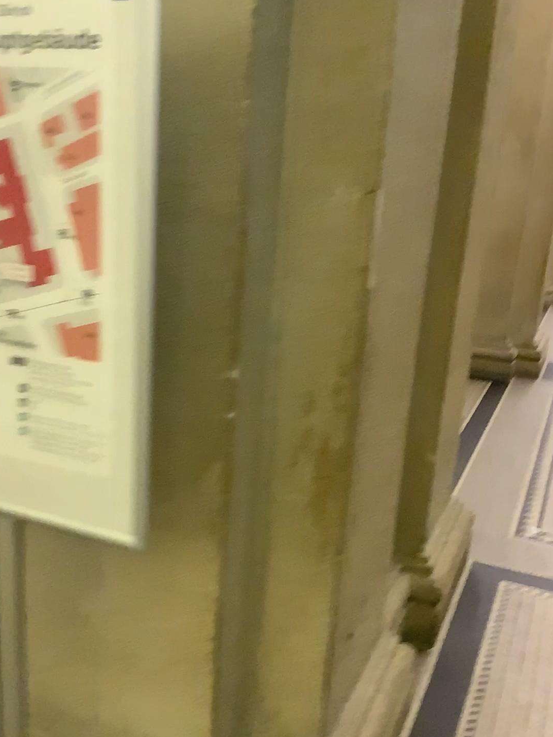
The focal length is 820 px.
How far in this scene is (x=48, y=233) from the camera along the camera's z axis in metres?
1.14

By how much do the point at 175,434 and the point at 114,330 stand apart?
0.44 m

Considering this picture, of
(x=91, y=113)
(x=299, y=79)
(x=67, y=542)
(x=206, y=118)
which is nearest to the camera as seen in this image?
(x=91, y=113)

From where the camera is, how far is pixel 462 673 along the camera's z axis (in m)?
2.54

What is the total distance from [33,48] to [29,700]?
1.37 m

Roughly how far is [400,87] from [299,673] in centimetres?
120

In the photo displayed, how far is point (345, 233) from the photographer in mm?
1501

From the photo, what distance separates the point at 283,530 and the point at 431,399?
1.07m

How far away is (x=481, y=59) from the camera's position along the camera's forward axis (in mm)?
2283

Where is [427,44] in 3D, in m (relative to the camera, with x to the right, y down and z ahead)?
(0.29, -0.62, 1.61)

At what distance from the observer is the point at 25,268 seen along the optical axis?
3.84 feet

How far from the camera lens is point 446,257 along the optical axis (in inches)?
99.2

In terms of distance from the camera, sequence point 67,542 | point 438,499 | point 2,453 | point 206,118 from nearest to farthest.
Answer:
point 2,453 → point 206,118 → point 67,542 → point 438,499

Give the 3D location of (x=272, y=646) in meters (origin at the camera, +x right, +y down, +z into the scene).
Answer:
(-0.01, 0.60, 1.75)

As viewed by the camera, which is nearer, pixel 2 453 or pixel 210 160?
pixel 2 453

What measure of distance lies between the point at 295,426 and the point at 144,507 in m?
0.33

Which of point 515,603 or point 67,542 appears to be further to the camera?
point 515,603

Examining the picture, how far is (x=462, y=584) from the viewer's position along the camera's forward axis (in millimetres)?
3114

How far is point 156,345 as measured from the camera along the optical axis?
59.6 inches

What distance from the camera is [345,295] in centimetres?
153

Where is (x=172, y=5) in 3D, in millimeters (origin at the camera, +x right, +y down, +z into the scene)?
(-168, -584, 1337)

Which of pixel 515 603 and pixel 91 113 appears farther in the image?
pixel 515 603

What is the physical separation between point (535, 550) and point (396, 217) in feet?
7.52
